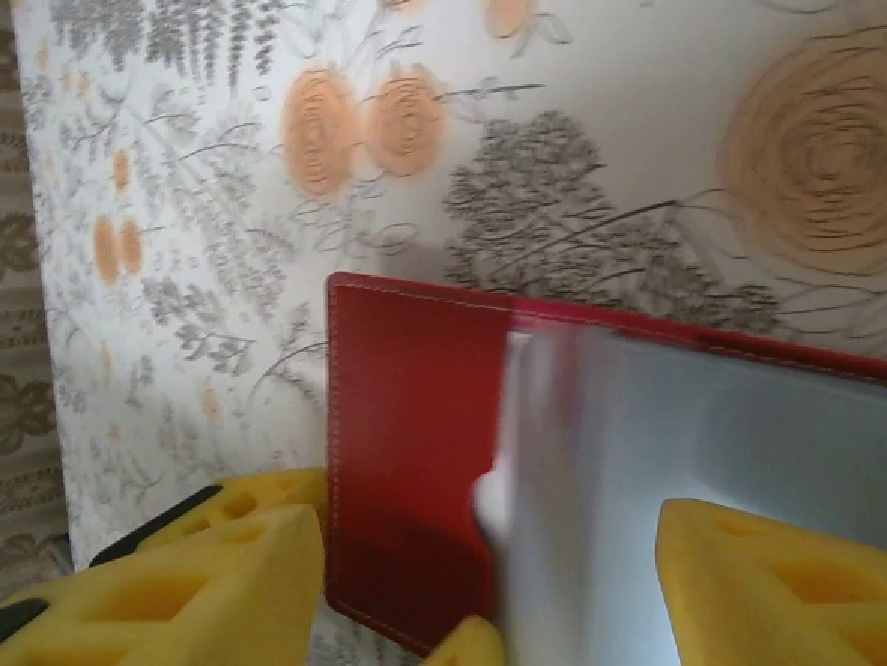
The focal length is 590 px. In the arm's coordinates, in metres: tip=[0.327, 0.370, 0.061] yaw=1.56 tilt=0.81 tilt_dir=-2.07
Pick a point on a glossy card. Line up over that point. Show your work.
Glossy card: at (719, 442)
Where the gripper would land: (604, 467)
Error right in the image ≈ 0.023 m
Error up in the image ≈ 0.009 m
Image right, in the arm's axes = (cos(yaw), sin(yaw)) = (cos(1.56), sin(1.56)) = (0.011, 1.000)
Image up, in the arm's axes = (-sin(yaw), cos(yaw)) = (-1.000, 0.011)
Move = error right · image right + error up · image up = 0.023 · (0.011, 1.000) + 0.009 · (-1.000, 0.011) = (-0.009, 0.023) m
New position = tip + move = (0.327, 0.370) + (-0.009, 0.023) = (0.318, 0.393) m
Distance to move = √((-0.009)² + 0.023²) = 0.025 m
Already lined up (within 0.02 m)? 0.025 ≥ 0.02, so no
